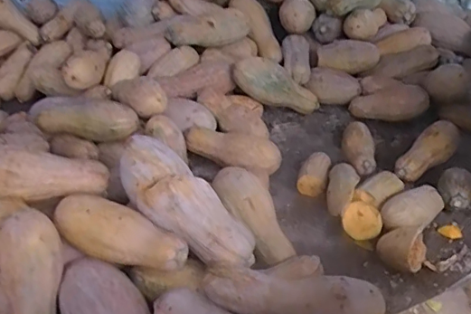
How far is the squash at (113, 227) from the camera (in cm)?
108.7
